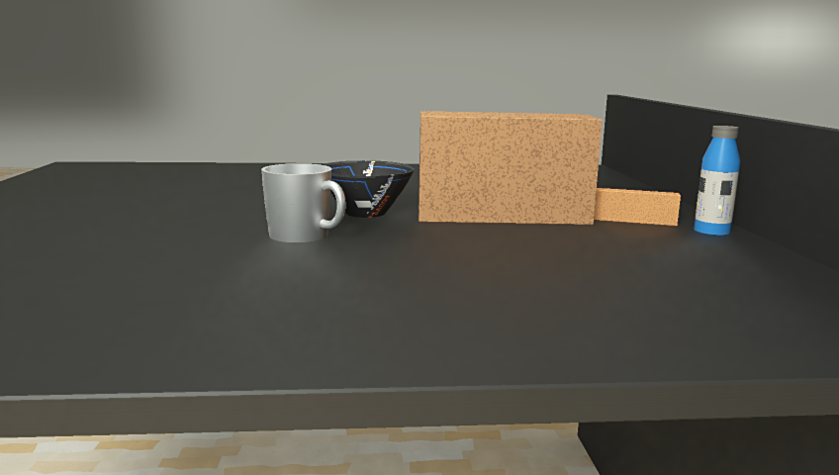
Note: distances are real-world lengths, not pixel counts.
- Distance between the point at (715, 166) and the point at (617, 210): 0.137 m
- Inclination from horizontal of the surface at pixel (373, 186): 62°
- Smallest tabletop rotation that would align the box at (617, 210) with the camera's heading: 76°
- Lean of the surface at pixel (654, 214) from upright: 0°
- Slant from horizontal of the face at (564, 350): 0°
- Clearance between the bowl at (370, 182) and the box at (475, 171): 0.007 m
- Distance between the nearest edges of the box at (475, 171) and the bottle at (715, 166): 0.131 m
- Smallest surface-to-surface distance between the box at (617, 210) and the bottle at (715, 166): 0.022 m
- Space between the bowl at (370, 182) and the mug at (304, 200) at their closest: 0.038 m
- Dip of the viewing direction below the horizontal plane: 15°
